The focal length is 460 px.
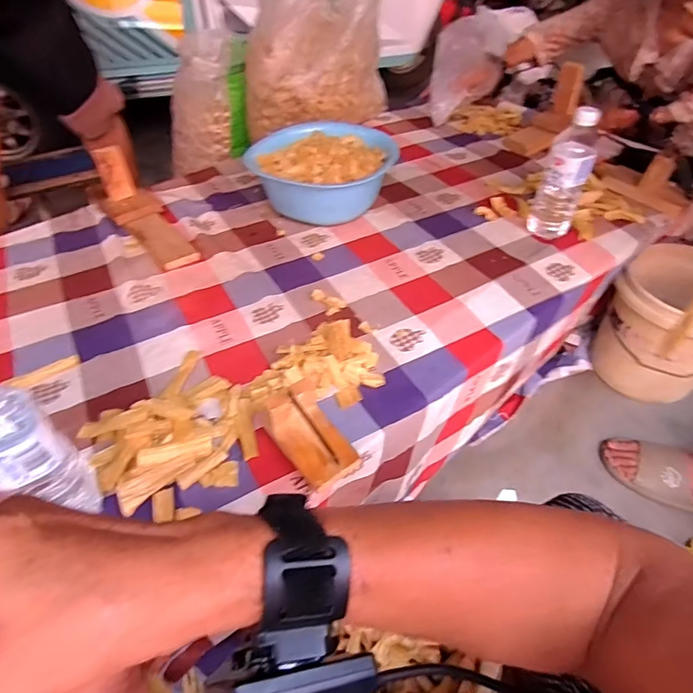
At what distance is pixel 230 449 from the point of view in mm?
531

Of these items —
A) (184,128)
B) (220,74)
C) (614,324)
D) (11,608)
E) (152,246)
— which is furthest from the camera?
(184,128)

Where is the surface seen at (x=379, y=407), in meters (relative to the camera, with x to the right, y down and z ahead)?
(0.042, 0.076, 0.578)

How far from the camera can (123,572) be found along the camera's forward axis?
16.8cm

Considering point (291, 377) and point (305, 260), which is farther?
point (305, 260)

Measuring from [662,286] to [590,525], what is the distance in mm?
984

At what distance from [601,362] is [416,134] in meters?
0.709

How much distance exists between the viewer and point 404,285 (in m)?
0.744

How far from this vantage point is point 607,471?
0.907 m

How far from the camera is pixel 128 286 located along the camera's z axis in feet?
2.451

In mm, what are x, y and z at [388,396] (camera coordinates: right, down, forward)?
(54, 64, 588)

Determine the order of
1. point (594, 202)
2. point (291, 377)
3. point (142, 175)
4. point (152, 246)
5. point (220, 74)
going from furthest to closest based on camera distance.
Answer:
point (142, 175) → point (220, 74) → point (594, 202) → point (152, 246) → point (291, 377)

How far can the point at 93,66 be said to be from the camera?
1.192 m

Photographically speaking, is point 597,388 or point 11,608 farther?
point 597,388

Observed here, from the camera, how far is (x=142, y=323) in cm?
68.8

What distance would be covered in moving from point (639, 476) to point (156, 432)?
861 millimetres

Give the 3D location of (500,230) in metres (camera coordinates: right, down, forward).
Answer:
(0.285, -0.215, 0.852)

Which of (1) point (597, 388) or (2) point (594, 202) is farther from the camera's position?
(1) point (597, 388)

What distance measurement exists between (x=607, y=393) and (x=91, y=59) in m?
1.509

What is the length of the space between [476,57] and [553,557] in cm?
118.2

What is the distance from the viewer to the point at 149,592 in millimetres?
166

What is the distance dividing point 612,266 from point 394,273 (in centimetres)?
37.0

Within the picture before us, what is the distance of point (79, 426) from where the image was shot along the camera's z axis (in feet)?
1.863
